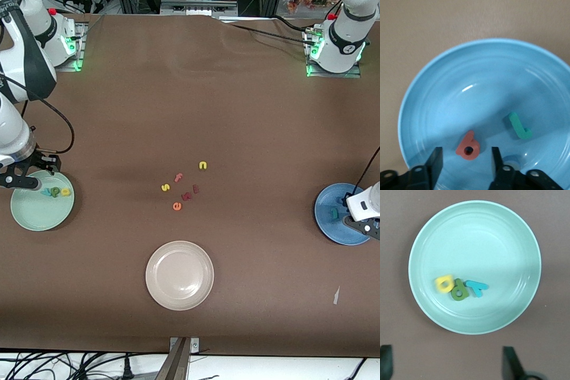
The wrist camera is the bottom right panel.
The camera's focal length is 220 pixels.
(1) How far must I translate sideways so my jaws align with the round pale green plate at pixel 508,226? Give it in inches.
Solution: Right: 3.1 inches.
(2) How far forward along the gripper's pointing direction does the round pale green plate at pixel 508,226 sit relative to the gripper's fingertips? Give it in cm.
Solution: About 18.3 centimetres.
